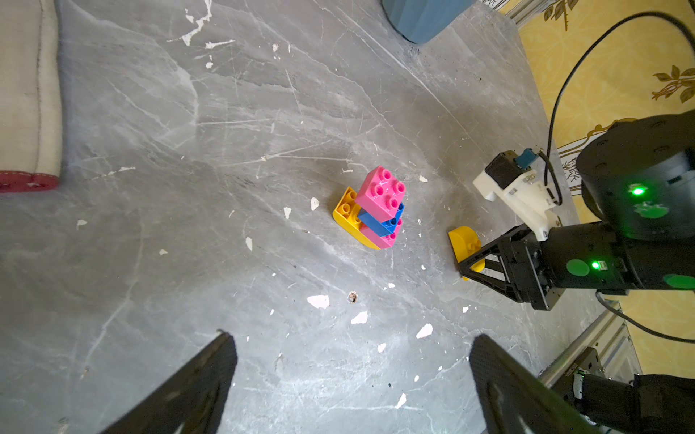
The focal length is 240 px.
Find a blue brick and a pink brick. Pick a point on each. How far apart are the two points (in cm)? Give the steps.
Blue brick: at (382, 228), depth ≈ 22.2 cm
Pink brick: at (382, 192), depth ≈ 19.5 cm
Gap across the image ≈ 2.9 cm
Depth gap = 22.2 - 19.5 = 2.7 cm
Distance = sqrt(gap across the image^2 + depth gap^2) = sqrt(2.9^2 + 2.7^2) = 4.0 cm
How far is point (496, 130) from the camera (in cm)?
47.7
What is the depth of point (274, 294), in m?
0.212
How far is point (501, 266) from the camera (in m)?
0.284
